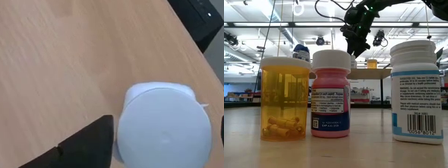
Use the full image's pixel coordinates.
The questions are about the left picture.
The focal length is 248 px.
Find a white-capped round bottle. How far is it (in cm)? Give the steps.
Pixel: (164, 133)
Edge pixels: (117, 134), (211, 134)
Size in the image = 211 - 117 = 94 px
Real size ≈ 3.7 cm
Distance from the camera = focal length · real size / size in the image = 248 · 3.7 / 94 = 9.8 cm
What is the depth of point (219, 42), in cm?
107.0
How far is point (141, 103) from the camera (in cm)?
9.7
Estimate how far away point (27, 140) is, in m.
0.186
